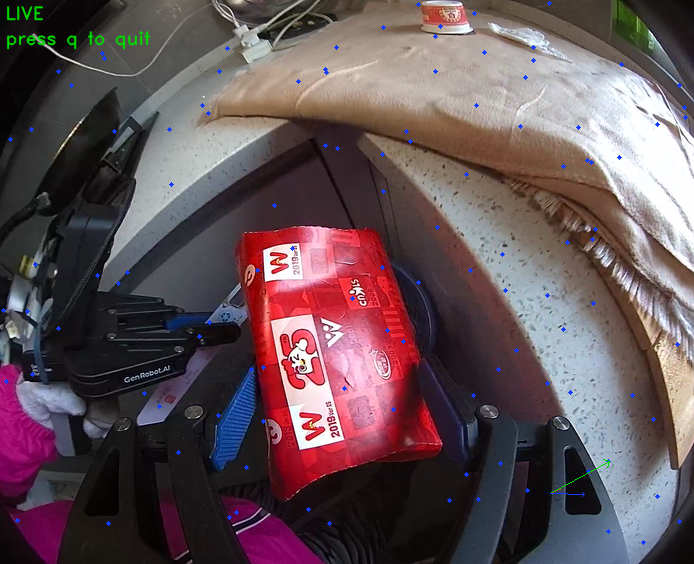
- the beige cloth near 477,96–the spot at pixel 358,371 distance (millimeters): 180
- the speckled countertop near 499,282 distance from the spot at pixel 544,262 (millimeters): 28
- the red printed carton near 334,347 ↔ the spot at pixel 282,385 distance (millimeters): 25
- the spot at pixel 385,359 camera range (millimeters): 104
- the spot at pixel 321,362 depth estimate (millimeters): 98
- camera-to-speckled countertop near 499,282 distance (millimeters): 109
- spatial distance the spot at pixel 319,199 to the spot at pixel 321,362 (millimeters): 269
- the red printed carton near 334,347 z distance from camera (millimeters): 101
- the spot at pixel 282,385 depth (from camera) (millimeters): 92
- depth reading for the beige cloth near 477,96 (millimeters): 125
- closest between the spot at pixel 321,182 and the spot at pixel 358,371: spot at pixel 358,371
